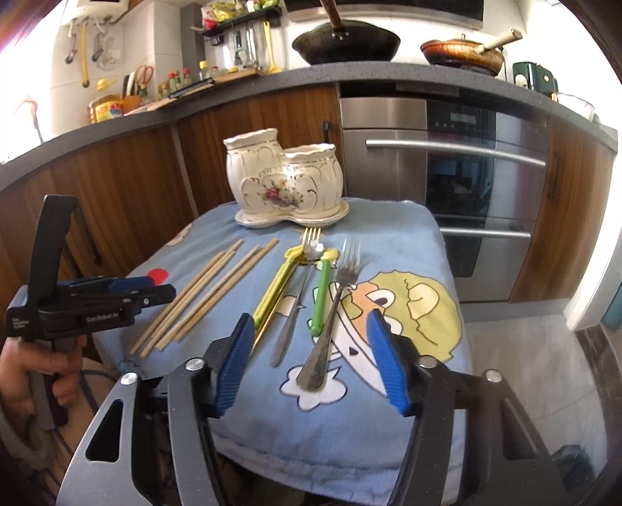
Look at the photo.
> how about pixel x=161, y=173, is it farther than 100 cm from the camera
nope
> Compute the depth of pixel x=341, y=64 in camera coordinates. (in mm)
384 mm
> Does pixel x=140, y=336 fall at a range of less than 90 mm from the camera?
nope
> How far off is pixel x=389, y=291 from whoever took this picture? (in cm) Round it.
23 cm
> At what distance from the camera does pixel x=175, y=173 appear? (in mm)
593 mm
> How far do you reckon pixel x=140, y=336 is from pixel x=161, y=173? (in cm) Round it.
52 cm
